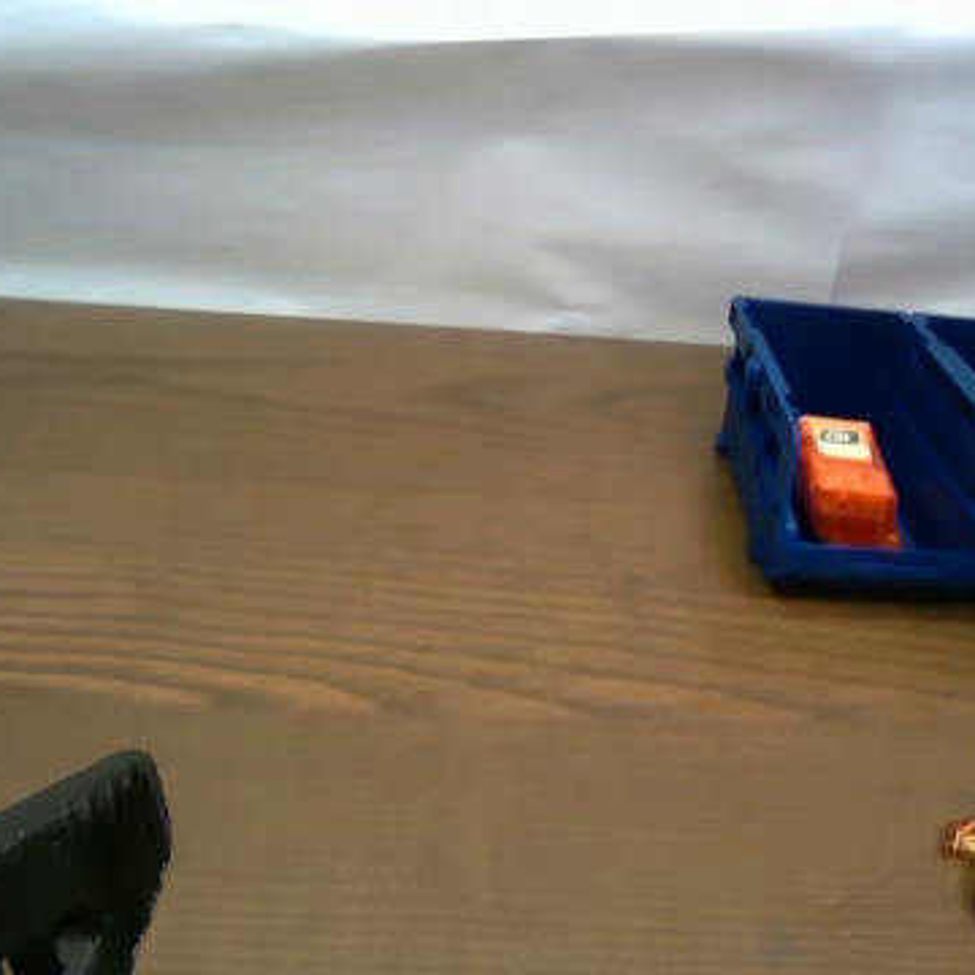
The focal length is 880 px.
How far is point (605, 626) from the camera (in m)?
0.369
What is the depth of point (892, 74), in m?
0.522
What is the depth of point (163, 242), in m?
0.590
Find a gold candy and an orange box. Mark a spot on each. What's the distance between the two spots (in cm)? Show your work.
Gold candy: pixel (973, 838), depth ≈ 28.7 cm
Orange box: pixel (846, 478), depth ≈ 39.7 cm
Difference in the image plane ≈ 12.0 cm
Depth difference = 39.7 - 28.7 = 11.0 cm
Distance = √(difference in the image plane² + depth difference²) = √(12.0² + 11.0²) = 16.3 cm
